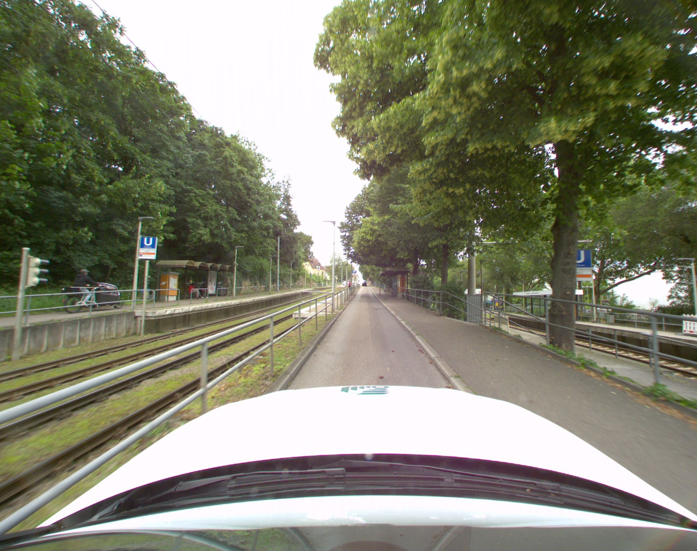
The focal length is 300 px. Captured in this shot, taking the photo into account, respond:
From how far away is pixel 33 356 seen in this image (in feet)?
30.0

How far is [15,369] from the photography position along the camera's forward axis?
294 inches

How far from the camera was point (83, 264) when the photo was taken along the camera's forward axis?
15760 mm

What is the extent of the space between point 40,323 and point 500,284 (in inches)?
2986

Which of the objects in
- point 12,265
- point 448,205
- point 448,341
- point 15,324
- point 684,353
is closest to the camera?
point 448,341

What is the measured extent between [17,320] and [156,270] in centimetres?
1350

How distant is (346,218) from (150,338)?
834 inches

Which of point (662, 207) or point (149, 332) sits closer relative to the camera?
point (149, 332)

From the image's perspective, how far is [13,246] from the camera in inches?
581

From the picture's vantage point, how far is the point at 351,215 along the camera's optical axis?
29.6 meters

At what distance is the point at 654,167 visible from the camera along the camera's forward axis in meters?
4.69

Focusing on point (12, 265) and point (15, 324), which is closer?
point (15, 324)

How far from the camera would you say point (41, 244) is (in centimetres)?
1659

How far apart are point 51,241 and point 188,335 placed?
768 centimetres

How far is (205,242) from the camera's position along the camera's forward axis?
25.3m

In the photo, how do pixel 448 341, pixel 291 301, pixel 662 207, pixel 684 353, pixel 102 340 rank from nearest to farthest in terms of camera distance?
pixel 448 341, pixel 102 340, pixel 684 353, pixel 662 207, pixel 291 301

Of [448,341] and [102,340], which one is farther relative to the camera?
[102,340]

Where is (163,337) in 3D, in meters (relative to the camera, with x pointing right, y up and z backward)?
(-7.69, -2.55, -12.78)

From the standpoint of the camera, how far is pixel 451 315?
12.9 m

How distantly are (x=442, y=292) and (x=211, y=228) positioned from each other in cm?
1898

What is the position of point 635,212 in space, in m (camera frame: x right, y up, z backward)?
(23.68, 5.12, -23.37)

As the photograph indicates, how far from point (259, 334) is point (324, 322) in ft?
16.1

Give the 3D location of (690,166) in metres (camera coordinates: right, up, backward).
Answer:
(6.51, 2.05, -5.34)
